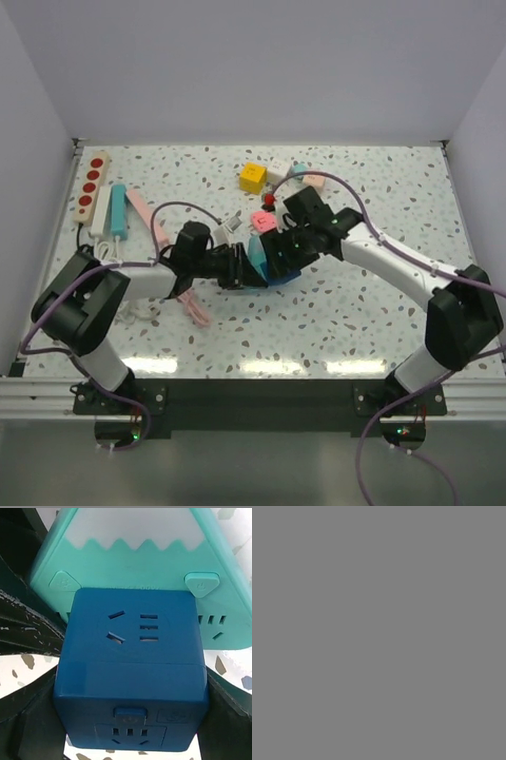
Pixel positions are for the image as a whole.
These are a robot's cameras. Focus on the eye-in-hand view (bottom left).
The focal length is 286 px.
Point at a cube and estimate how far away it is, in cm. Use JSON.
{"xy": [132, 666], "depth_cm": 11.0}
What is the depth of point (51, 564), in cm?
12.9
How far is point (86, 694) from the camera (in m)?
0.103
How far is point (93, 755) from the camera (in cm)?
32.8
